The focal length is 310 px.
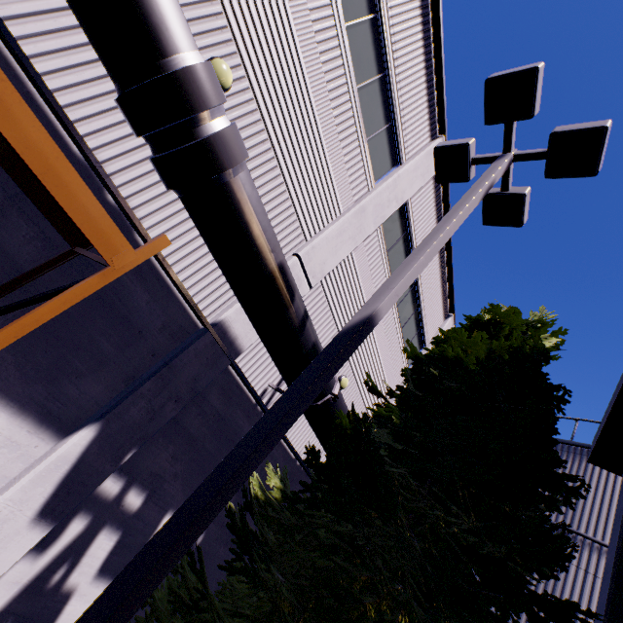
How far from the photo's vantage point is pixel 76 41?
3.79 meters

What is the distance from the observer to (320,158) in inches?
276

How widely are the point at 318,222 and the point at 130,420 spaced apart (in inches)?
218

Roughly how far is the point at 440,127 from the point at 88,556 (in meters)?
14.0

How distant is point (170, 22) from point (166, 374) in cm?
470

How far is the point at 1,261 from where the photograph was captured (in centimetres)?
377

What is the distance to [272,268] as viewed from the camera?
4.73 metres

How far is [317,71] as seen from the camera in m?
6.41

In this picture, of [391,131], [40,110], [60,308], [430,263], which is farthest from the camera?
[430,263]

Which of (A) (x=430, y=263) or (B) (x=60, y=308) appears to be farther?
(A) (x=430, y=263)

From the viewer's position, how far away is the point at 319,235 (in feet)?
24.2

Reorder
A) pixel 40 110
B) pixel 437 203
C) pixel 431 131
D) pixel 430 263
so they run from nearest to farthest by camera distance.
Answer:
1. pixel 40 110
2. pixel 431 131
3. pixel 437 203
4. pixel 430 263

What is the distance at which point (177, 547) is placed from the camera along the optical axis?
2068mm

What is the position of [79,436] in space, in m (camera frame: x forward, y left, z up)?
(4.64, 3.46, -1.86)

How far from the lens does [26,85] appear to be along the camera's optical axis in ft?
11.8

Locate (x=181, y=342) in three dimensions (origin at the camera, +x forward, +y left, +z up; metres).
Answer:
(5.66, 2.36, -0.56)

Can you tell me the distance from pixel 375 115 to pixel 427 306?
25.4ft

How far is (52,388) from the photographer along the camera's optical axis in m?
4.43

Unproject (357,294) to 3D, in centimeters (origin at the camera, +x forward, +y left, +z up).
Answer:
(929, -138, 51)

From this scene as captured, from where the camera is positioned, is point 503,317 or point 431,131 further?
point 431,131

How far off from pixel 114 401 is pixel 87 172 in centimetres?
338

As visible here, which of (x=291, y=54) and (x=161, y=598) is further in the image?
(x=291, y=54)

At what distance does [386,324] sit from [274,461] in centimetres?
575
